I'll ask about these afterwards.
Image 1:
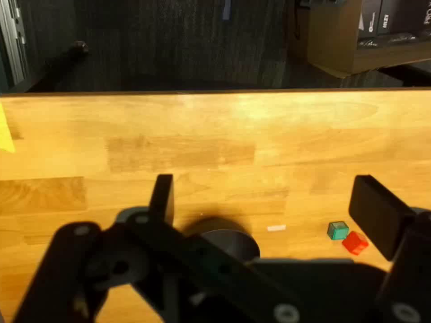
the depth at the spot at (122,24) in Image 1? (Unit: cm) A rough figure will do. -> 123 centimetres
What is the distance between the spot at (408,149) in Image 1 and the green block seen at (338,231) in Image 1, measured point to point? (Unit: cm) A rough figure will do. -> 21 centimetres
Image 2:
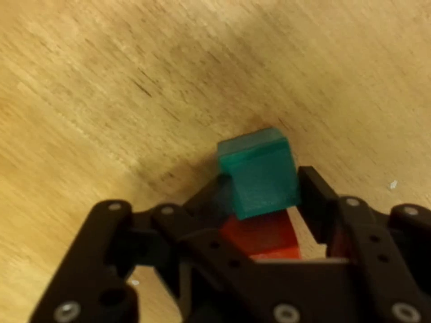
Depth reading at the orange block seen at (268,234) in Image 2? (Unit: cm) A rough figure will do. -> 16 centimetres
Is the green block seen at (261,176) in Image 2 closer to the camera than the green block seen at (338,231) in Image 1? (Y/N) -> Y
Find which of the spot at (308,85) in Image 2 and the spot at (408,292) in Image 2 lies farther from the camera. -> the spot at (308,85) in Image 2
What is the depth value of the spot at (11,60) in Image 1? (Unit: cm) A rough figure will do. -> 100 centimetres
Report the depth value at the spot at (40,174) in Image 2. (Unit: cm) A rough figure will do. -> 18 centimetres
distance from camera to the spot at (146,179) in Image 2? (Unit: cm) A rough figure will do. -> 18 centimetres
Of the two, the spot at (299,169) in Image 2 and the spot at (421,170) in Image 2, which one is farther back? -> the spot at (421,170) in Image 2
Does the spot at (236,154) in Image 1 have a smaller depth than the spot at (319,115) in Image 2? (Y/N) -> N
